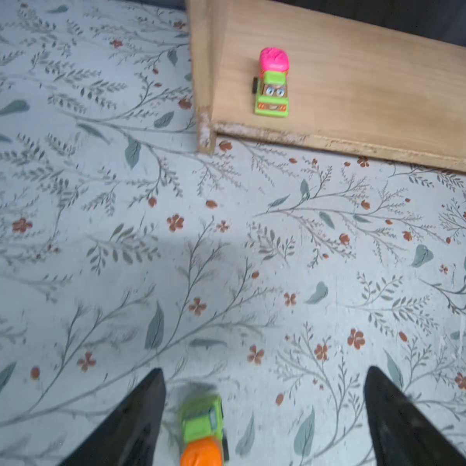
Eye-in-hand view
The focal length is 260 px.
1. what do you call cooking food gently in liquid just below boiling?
simmering
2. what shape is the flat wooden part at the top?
roughly rectangular
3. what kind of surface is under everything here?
it's a pale surface with a pattern of leaves, vines and little reddish flowers.
4. fingertips to the orange-and-green car near x=204, y=428, full move in tool frame pls
In cm, please. Return JSON. Count right and up and forward as positive.
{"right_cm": -3.7, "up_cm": -9.3, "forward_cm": 3.7}
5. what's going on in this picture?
a gripper hovers over a floral-patterned surface with a small green and orange toy between its fingers, while a green and pink toy sits on a wooden piece further back.
